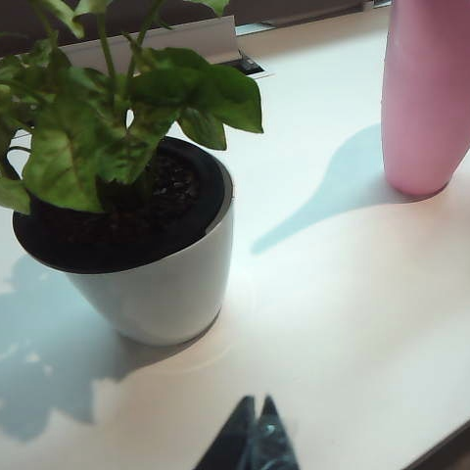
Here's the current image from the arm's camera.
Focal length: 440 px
Are my finger tips less than 40 centimeters off from the potted plant at pixel (121, 206)? (Y/N) Answer: Y
